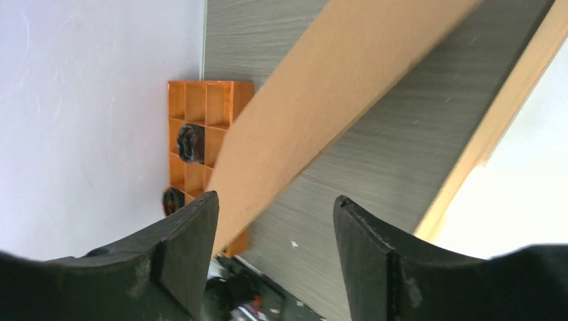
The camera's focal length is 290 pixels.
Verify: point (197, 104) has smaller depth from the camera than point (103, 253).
no
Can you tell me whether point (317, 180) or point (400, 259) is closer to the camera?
Point (400, 259) is closer to the camera.
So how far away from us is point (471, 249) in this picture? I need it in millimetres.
Looks like 321 millimeters.
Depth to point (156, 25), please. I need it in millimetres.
It's 632 millimeters away.
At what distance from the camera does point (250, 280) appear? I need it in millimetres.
That's 592 millimeters.
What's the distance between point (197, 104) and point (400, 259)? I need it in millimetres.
roughly 601 millimeters
